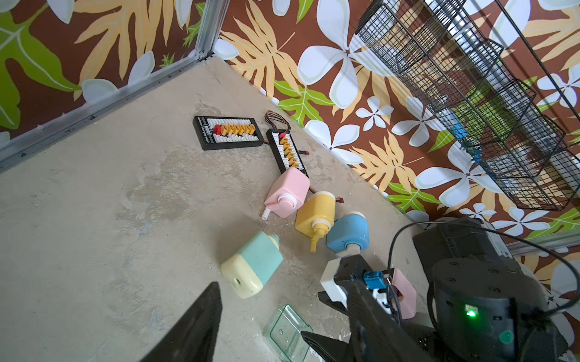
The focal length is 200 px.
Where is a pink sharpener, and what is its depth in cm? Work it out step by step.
Position in the image: (288, 190)
Opposite edges: (278, 215), (298, 170)
Span in the image = sqrt((298 - 278)^2 + (215 - 170)^2) = 49 px
Real span: about 9.6 cm
Depth = focal length * real span / span in the image = 200 * 9.6 / 49 = 39.2 cm
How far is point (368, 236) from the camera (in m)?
0.418
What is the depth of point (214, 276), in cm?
30.5
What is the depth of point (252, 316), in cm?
30.8
